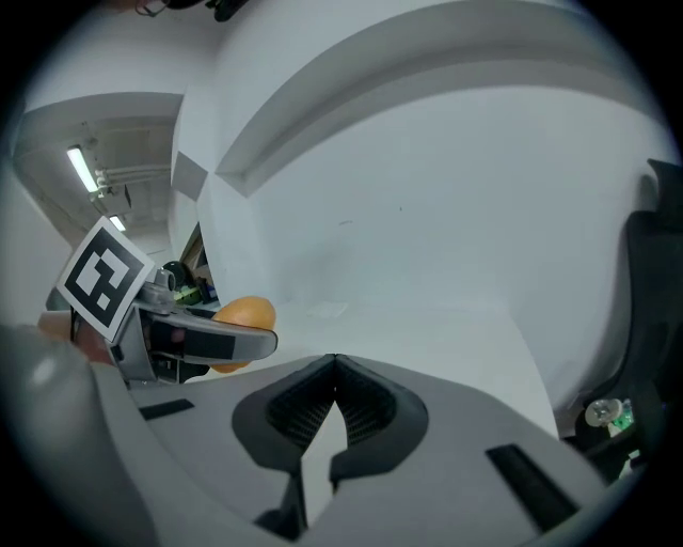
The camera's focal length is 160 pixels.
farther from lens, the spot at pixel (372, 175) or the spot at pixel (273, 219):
The spot at pixel (273, 219).
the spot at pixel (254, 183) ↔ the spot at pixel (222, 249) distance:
0.363 meters.
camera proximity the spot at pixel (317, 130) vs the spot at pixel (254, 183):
The spot at pixel (317, 130).
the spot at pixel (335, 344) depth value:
0.357 meters.
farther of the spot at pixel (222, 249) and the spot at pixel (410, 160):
The spot at pixel (222, 249).
